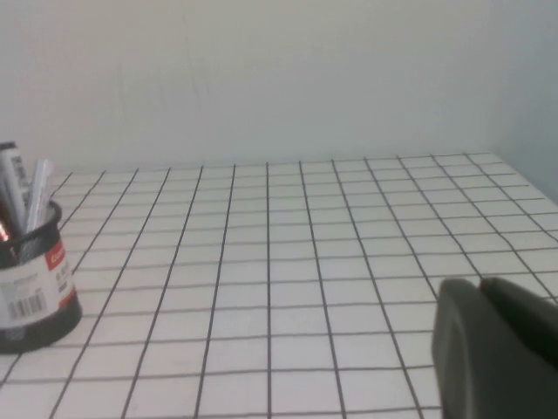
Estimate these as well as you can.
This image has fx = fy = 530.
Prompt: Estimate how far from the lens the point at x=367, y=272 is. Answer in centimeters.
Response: 49.0 cm

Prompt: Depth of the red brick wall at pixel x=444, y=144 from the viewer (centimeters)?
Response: I don't see a red brick wall.

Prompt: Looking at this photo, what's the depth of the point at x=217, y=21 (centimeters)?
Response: 68.9 cm

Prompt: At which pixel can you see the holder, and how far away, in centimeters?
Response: x=34, y=278, 39.6 cm

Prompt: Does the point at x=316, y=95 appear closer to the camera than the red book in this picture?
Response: I can't see the red book here.

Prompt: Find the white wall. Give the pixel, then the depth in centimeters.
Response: x=262, y=78, 72.3 cm

